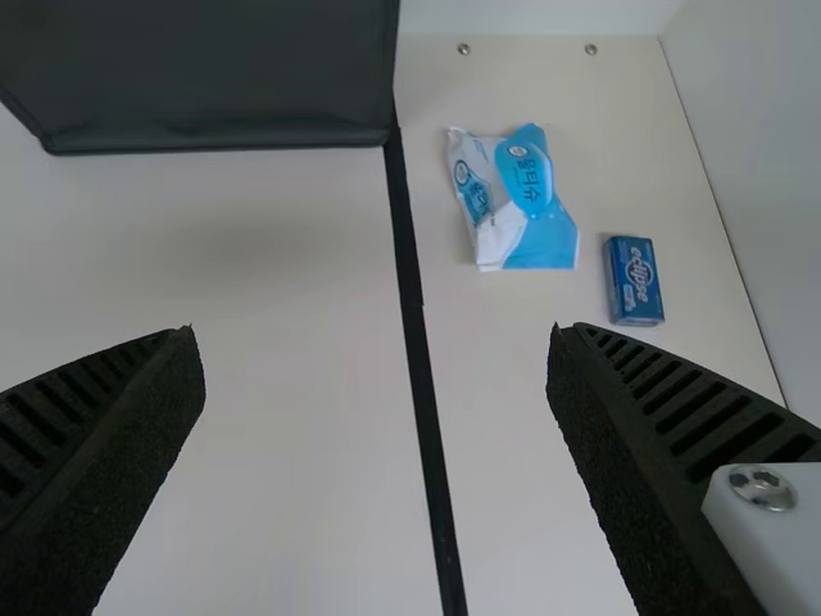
Query: Determine the length of the blue box at (635, 280). [cm] Reply in plain English.
Result: I'd say 8.0 cm.
Query: Does the blue box at (635, 280) surpass 3 cm in width? True or false?
Result: true
